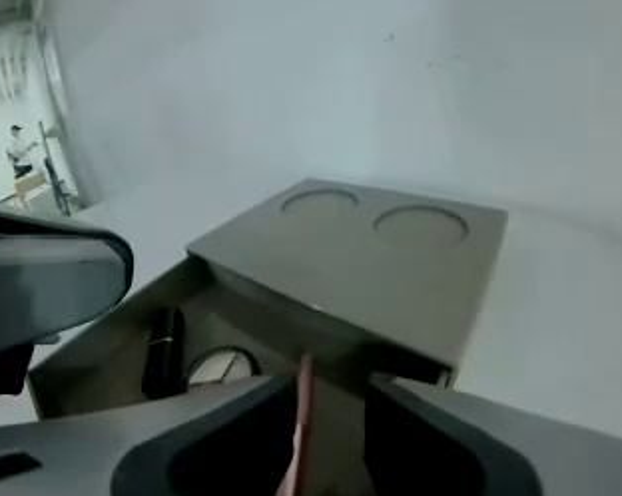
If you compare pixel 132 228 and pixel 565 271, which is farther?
pixel 132 228

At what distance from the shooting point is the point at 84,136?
5.355 feet

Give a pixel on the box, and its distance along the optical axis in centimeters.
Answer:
(365, 261), 21.5 centimeters

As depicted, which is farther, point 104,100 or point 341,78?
point 104,100

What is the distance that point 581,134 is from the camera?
258mm

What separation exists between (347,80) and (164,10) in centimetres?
60.2

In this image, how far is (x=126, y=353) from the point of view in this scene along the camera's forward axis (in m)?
0.225

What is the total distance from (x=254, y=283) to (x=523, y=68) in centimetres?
37.7

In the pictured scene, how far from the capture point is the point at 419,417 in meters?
0.074

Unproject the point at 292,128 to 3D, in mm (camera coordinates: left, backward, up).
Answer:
(38, -538, 225)

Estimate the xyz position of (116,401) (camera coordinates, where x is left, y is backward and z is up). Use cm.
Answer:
(14.0, -18.8, -11.2)

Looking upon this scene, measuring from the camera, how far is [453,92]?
13.14 inches

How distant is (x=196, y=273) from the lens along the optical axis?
272 millimetres

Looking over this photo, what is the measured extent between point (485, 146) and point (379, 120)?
0.529ft

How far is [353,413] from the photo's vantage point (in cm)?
16.8

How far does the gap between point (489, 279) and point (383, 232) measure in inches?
3.68

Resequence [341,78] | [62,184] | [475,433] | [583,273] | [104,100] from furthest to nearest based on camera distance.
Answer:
[62,184]
[104,100]
[341,78]
[583,273]
[475,433]

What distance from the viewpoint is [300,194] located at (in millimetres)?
332
